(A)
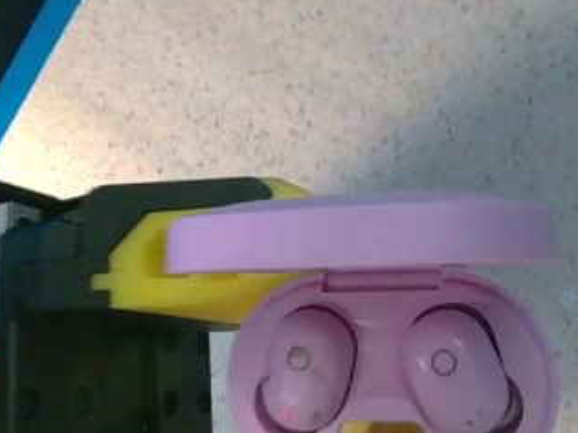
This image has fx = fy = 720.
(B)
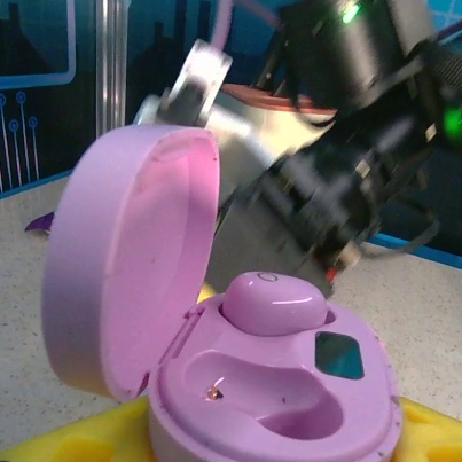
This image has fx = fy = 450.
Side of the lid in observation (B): left.
